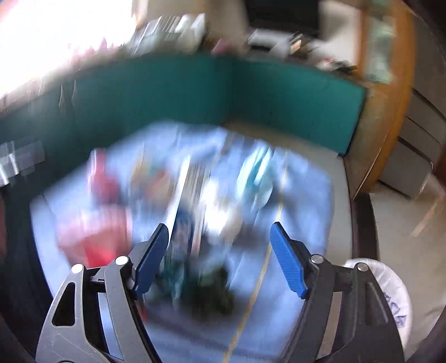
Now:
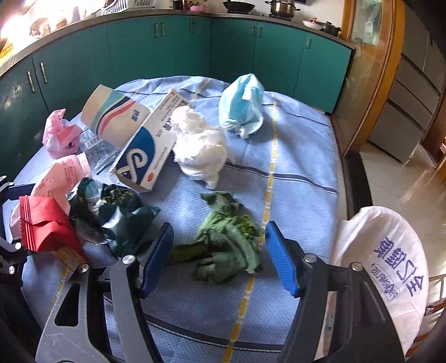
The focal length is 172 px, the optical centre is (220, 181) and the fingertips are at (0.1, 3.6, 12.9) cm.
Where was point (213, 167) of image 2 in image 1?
[230, 240]
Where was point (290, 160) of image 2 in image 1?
[289, 225]
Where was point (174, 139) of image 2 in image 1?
[204, 213]
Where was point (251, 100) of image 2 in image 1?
[263, 178]
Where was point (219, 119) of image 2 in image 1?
[237, 193]
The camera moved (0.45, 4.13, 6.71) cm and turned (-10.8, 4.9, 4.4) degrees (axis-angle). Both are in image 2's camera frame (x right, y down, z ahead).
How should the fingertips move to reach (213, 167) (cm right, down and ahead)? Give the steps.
In image 1: (230, 240)
Lens distortion: small
Without the rotation = (230, 240) rotated by (10.8, -4.9, -4.4) degrees = (218, 205)
Shift in y = 205 - 167 = 38 px
Pixels from centre = 205 - 181 = 24 px
Depth = (focal length · move down - pixels from centre · move ahead) / shift = (172 · 4.13 - 24 · 6.71) / 38 = (710.36 - 161.04) / 38 = 549.32 / 38 = 14.5 cm
Right of the camera = (x - centre x) · depth / focal length = (213 - 220) · 14.5 / 172 = -0.6 cm
Down from the camera = (y - centre y) · depth / focal length = (167 - 181) · 14.5 / 172 = -1.2 cm
Offset = (right, down, depth) - fingertips = (-0.6, -1.2, 14.5) - (0.1, 3.6, 12.9) = (-0.7, -4.8, 1.6) cm
Is that point where the fingertips would close? no
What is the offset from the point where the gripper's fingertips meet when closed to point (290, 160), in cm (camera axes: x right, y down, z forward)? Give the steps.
In image 1: (289, 225)
Lens distortion: too large to triangulate
Depth ≈ 19.1 cm
Right of the camera ≈ 8.2 cm
Down from the camera ≈ -2.4 cm
Offset = (right, down, depth) - fingertips = (8.2, -2.4, 19.1) - (0.1, 3.6, 12.9) = (8.1, -6.0, 6.2) cm
Is that point where the fingertips would close? no
